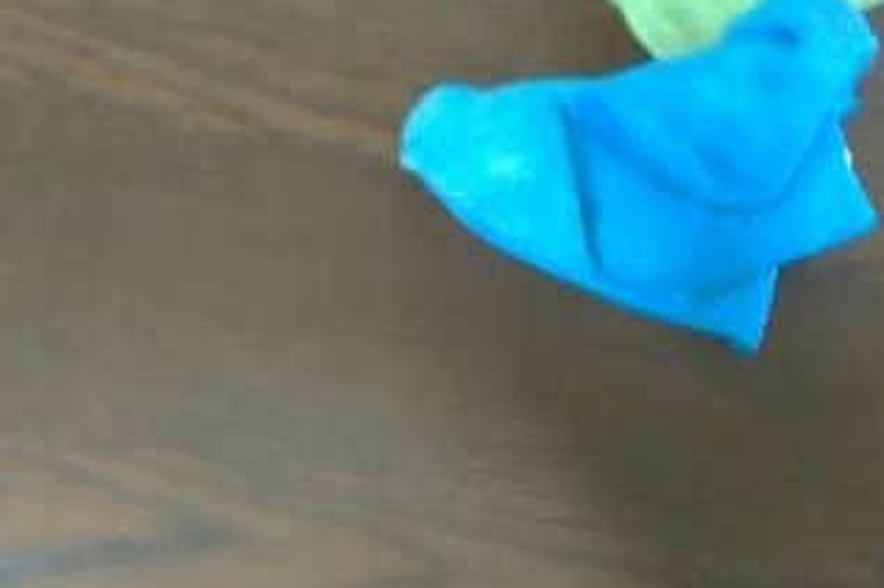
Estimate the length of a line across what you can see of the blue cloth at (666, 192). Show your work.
Physical size ~ 13.2 cm
Endpoints: (629, 70), (709, 331)
Apparent size = sqrt((709 - 629)**2 + (331 - 70)**2) = 273 px
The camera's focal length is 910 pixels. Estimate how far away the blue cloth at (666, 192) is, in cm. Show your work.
Depth = focal length * physical size / apparent size = 910 * 13.2 / 273 = 44.0 cm
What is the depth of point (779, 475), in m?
0.396
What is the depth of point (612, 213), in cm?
41.4
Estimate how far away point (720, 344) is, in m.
0.416
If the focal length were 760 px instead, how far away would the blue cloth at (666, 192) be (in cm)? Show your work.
Depth = focal length * physical size / apparent size = 760 * 13.2 / 273 = 36.7 cm
